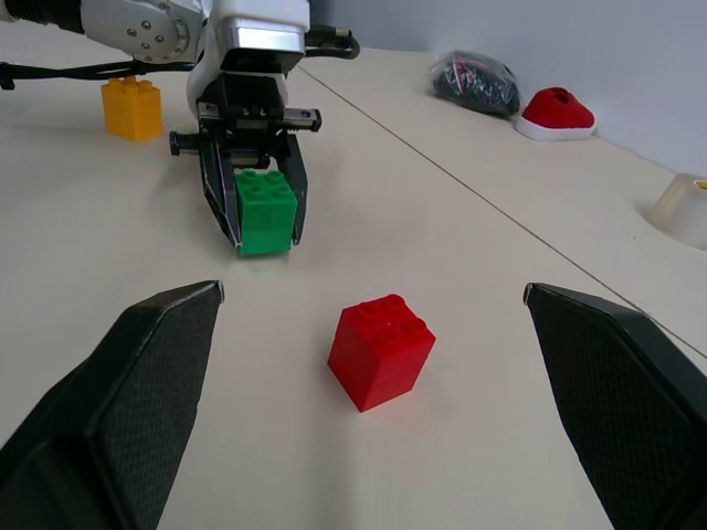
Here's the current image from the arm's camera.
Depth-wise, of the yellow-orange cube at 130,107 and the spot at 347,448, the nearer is the spot at 347,448.
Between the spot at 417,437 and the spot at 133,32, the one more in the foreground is the spot at 417,437.
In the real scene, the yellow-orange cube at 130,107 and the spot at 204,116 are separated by 105 millimetres, point to point.
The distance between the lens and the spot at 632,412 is 65 millimetres.
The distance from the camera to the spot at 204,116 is 258 millimetres.
